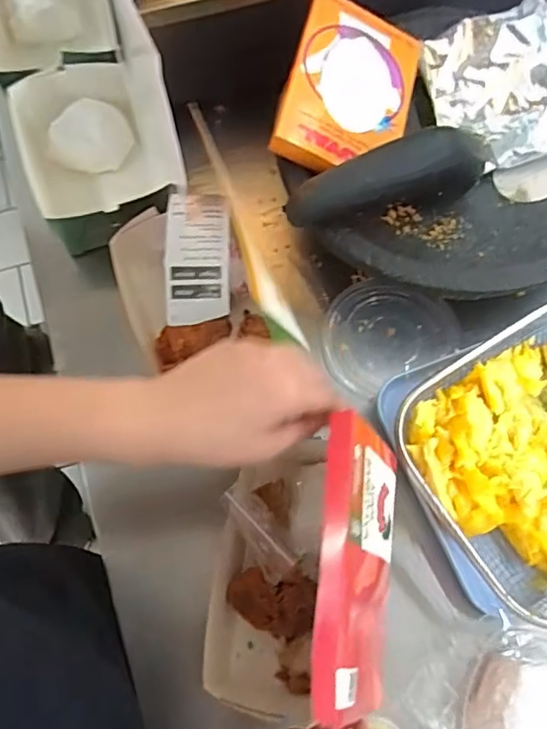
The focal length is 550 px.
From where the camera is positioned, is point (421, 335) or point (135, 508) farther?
point (135, 508)

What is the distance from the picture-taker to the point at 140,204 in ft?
1.705

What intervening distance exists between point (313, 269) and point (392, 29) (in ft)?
0.852

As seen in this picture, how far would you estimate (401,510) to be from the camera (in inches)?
18.12

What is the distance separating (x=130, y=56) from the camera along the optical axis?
23.03 inches

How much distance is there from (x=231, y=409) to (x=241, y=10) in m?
0.439

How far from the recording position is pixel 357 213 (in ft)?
1.622

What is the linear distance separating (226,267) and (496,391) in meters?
0.257

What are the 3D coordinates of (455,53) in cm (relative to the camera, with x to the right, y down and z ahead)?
(19.1, -32.5, 58.6)

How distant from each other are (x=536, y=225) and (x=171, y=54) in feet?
1.323

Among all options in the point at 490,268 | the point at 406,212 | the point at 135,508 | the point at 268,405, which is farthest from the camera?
the point at 135,508

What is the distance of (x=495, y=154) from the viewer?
555 mm

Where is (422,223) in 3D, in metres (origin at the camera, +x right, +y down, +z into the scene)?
(0.144, -0.136, 0.533)

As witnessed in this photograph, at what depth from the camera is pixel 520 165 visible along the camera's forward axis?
0.553 metres

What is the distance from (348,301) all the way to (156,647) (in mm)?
400

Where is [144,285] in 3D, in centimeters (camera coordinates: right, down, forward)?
(-13.5, -8.2, 58.4)

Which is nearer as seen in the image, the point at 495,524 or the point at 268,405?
the point at 268,405

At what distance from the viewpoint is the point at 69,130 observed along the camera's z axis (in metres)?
0.596

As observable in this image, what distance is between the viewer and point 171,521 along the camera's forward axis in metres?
0.592

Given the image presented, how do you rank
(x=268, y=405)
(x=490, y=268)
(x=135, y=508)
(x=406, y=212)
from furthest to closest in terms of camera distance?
1. (x=135, y=508)
2. (x=406, y=212)
3. (x=490, y=268)
4. (x=268, y=405)

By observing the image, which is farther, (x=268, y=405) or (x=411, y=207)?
(x=411, y=207)

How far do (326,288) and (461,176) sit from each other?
0.525ft

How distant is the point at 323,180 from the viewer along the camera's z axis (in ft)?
1.554
